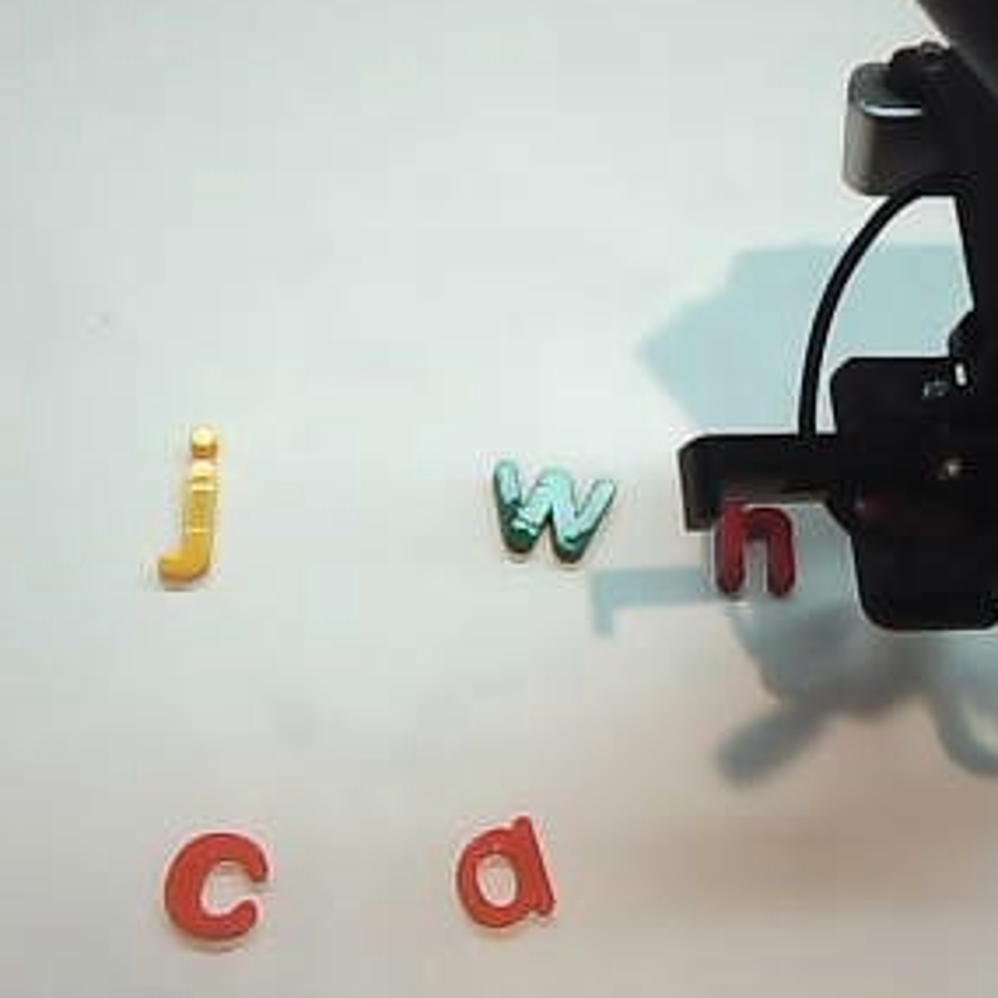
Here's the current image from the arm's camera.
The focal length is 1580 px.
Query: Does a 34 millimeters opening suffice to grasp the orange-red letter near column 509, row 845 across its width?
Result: yes
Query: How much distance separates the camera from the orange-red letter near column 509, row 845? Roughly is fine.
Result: The orange-red letter near column 509, row 845 sits about 0.38 meters away.
